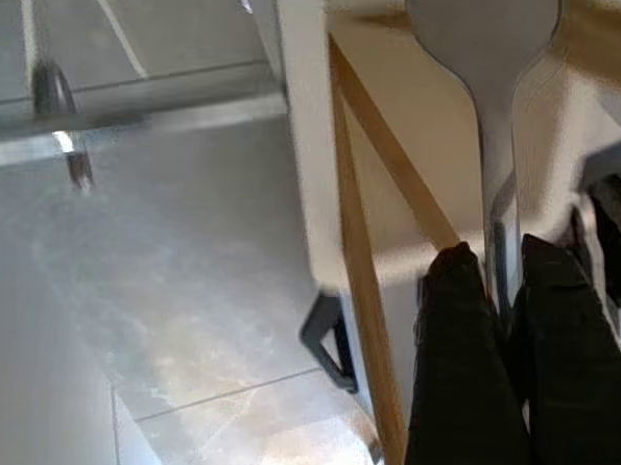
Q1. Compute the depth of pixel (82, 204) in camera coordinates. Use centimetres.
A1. 83.2cm

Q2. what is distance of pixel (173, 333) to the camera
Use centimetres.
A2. 100.9cm

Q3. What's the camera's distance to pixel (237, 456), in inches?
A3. 50.7in

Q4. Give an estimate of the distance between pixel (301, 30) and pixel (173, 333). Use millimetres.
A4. 901mm

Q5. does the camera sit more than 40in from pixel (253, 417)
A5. Yes

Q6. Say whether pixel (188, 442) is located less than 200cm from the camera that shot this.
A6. Yes

